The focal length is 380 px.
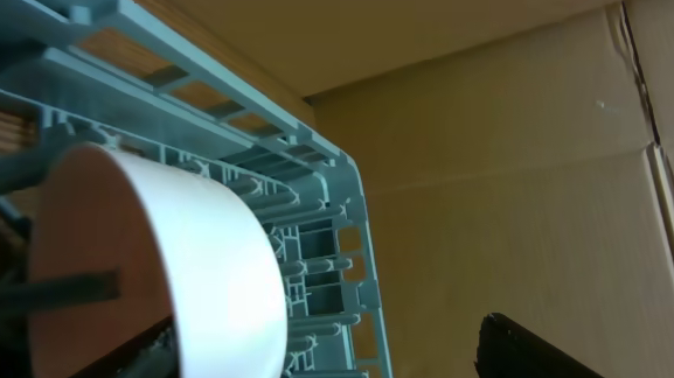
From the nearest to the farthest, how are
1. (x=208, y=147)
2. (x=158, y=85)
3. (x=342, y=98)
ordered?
(x=158, y=85), (x=208, y=147), (x=342, y=98)

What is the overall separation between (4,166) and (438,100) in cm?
52.5

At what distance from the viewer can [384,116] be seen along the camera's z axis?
1.993ft

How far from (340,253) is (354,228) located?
3.5 centimetres

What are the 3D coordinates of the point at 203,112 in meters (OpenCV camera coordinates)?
(-0.085, -0.049, 0.242)

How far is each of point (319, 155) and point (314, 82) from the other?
235mm

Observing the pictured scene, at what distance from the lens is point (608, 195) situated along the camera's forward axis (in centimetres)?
48.6

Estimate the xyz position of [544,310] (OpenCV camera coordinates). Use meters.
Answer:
(0.275, 0.162, 0.497)

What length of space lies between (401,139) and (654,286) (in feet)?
1.231

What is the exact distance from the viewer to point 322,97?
2.141 ft

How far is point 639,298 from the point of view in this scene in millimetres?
463

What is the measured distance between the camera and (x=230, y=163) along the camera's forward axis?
0.333 m

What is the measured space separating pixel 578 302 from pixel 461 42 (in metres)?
0.381

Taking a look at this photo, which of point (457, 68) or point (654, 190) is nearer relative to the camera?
point (654, 190)

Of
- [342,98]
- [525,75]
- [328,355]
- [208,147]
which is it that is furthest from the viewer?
[342,98]

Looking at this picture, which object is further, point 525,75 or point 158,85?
point 525,75

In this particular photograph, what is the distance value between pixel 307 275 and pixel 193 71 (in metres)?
0.302

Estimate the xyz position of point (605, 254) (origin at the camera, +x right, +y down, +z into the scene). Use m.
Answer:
(0.344, 0.084, 0.480)

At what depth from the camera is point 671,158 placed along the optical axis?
467mm

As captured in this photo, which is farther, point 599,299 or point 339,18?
point 599,299

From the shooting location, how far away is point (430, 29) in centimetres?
47.8

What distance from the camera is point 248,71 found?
46.9 centimetres

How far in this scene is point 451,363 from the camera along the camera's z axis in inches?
20.95
